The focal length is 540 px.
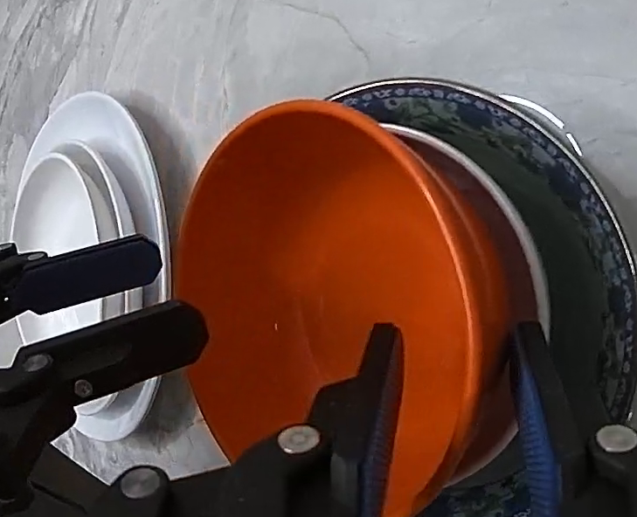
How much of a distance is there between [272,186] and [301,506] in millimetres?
108

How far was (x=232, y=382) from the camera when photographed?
0.567 ft

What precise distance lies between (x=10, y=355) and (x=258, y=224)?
0.47 meters

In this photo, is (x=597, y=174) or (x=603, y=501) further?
(x=597, y=174)

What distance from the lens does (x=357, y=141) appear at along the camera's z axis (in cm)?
14.2

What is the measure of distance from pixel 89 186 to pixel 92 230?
2.05 inches

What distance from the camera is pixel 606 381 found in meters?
0.12

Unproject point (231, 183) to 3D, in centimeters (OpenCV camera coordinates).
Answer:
(-2.7, -2.2, 16.2)

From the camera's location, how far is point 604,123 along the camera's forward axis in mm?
159

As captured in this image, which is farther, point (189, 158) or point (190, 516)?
point (189, 158)

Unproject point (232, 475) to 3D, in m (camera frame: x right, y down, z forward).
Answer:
(-0.014, 0.032, 0.076)

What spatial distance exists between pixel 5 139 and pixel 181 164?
0.32m

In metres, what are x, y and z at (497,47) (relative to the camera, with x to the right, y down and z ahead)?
(0.065, -0.079, 0.181)

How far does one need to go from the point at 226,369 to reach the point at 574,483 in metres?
0.13

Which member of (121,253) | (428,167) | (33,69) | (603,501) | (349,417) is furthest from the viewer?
(33,69)

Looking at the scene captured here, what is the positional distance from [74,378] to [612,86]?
0.617ft

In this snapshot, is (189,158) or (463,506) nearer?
(463,506)

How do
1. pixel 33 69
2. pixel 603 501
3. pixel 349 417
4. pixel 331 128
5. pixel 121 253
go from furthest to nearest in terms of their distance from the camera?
pixel 33 69 > pixel 121 253 > pixel 331 128 > pixel 349 417 > pixel 603 501

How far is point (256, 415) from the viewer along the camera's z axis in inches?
6.67

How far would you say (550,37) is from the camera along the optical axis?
169 mm

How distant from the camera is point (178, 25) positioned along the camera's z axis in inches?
11.55

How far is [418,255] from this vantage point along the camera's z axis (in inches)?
5.73

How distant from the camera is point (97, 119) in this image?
309mm
